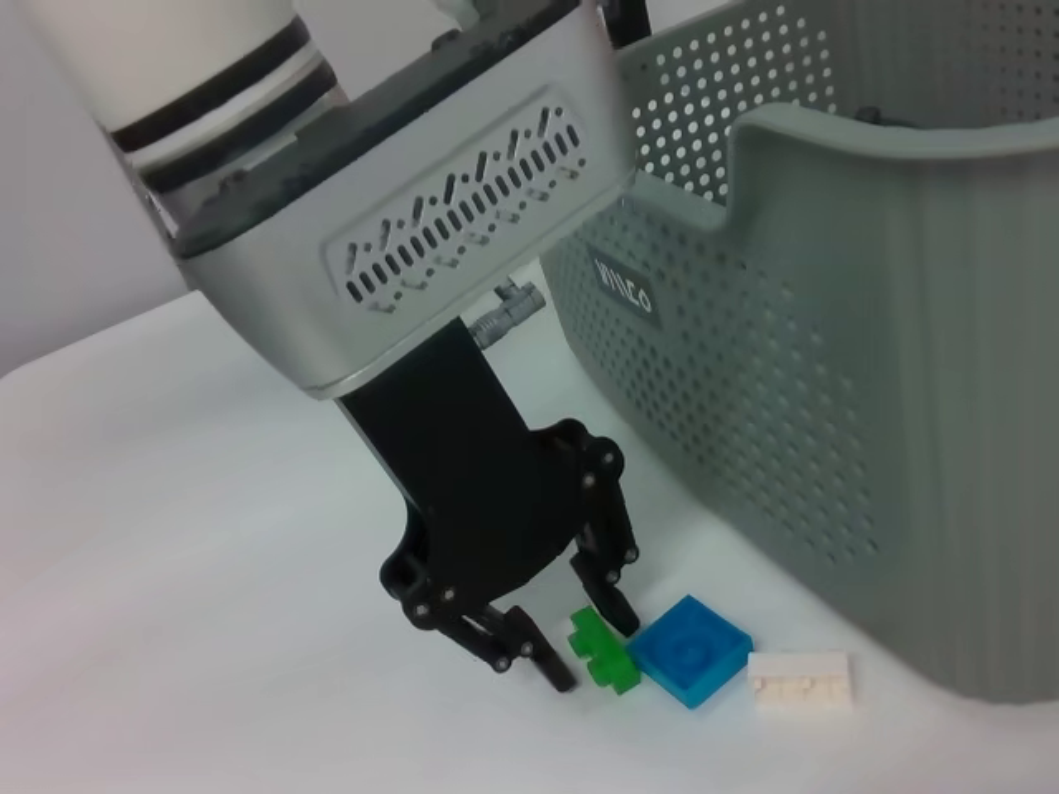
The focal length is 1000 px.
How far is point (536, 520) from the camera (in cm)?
29.8
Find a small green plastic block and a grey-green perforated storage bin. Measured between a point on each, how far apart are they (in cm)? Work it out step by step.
Small green plastic block: pixel (604, 647), depth ≈ 35.4 cm
Grey-green perforated storage bin: pixel (828, 331), depth ≈ 25.7 cm
Offset in the image plane ≈ 11.6 cm
Depth offset = 35.4 - 25.7 = 9.7 cm
Straight-line distance = √(offset in the image plane² + depth offset²) = √(11.6² + 9.7²) = 15.1 cm
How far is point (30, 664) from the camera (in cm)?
46.2
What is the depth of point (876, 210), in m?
0.215
